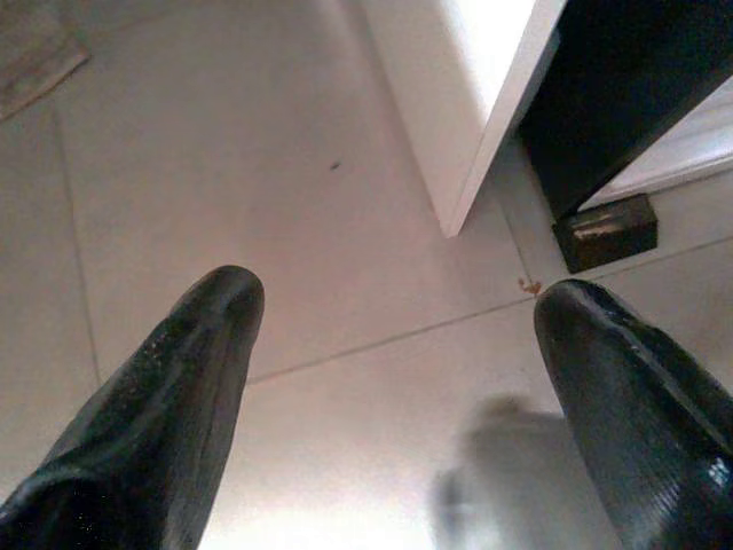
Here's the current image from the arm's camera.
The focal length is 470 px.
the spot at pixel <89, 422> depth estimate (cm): 5.8
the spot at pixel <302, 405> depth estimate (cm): 59.4
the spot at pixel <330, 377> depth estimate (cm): 60.1
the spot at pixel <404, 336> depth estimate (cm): 61.3
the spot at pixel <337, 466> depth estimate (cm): 57.6
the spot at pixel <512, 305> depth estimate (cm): 62.0
